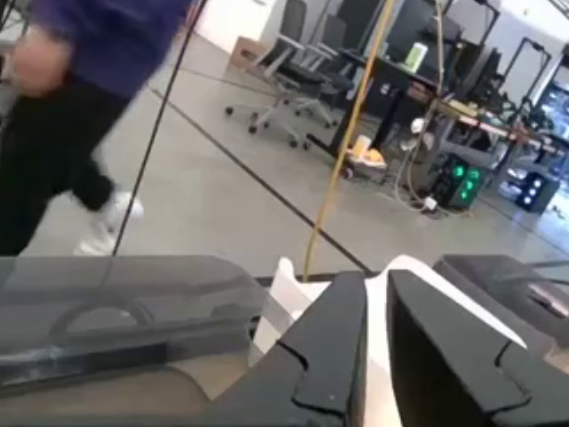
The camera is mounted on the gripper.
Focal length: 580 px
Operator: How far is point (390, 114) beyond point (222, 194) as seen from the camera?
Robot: 5.3 feet.
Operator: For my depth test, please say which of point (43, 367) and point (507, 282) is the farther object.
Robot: Point (507, 282).
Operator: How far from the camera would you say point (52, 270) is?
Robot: 1.0 feet.
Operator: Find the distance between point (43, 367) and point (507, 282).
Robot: 1.8 feet.
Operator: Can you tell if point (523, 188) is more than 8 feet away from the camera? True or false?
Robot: True.
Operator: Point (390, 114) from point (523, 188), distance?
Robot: 4.7 feet.
